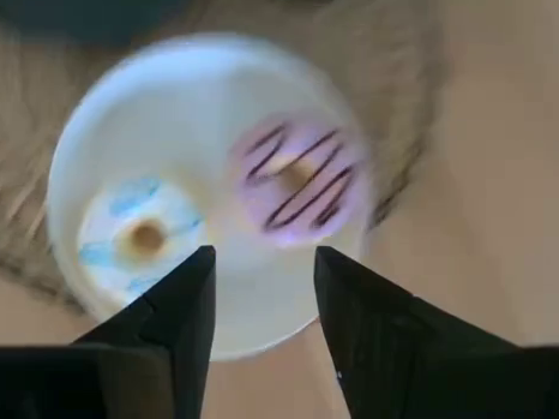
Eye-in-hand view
### What left/right and up/down correction puts the white plate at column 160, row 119 dead ahead of the jaws, in cm? Leave out the unit. Positive means right and down.
[-6.2, -1.4]

### Does the pink donut lie on the left-hand or right-hand side of the gripper?
right

### Looking at this photo, what's the depth of the pink donut, in cm? Leave out the unit.
23.8

### How far in front of the tool tip does the white plate sit along the approach axis, ignoring sideways offset, in cm? Leave out the unit.
17.2

